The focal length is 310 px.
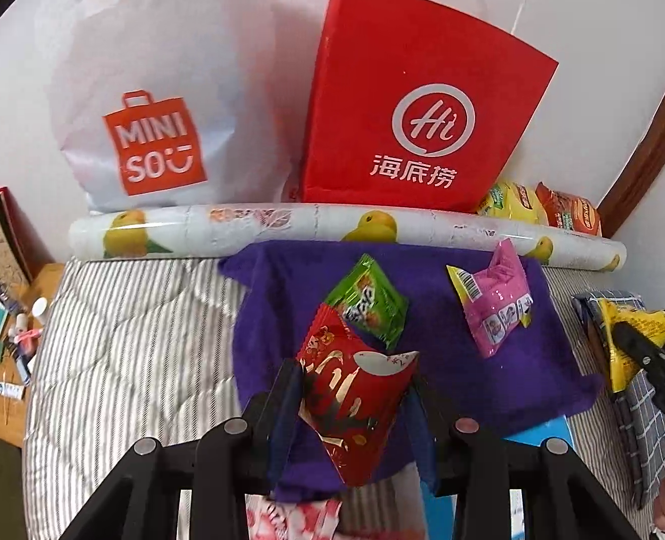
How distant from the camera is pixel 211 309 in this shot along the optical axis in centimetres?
27.5

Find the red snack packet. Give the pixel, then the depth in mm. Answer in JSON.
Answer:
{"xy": [355, 407], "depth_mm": 93}

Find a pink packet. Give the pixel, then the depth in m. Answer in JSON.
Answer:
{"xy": [496, 302], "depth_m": 0.276}

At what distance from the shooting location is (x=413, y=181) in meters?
0.325

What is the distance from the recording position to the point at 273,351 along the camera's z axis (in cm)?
22.7

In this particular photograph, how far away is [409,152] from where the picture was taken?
0.963 feet

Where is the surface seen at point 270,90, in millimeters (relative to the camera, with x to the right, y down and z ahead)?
(-59, -166, 248)

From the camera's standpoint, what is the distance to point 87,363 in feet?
0.698

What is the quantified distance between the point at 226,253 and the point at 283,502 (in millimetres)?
225

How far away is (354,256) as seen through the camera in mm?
306

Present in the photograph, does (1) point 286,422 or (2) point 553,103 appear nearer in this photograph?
(1) point 286,422

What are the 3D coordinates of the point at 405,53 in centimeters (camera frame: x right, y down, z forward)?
(5.8, -18.2, 20.7)

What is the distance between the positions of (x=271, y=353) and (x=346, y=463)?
0.137 m

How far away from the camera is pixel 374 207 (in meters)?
0.300

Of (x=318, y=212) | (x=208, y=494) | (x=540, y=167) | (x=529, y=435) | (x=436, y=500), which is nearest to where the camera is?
(x=208, y=494)

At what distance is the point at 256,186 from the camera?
298mm

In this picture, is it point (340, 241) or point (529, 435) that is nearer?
point (529, 435)

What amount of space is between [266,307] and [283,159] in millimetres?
163

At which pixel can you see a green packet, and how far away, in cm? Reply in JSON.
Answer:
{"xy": [371, 302], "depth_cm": 25.0}

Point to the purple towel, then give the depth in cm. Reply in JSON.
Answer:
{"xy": [436, 372], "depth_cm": 26.5}

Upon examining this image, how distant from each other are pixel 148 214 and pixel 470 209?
0.368 m
